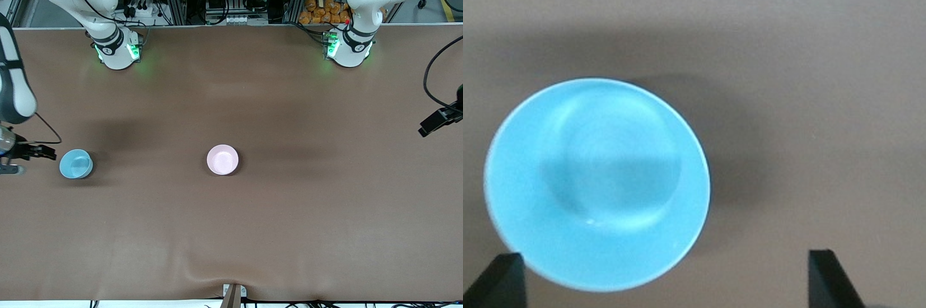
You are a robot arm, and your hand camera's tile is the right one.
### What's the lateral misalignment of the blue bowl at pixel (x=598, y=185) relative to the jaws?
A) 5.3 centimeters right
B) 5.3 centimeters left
B

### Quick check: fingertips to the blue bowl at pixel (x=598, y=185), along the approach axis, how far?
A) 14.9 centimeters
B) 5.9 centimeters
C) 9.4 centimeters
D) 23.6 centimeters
A

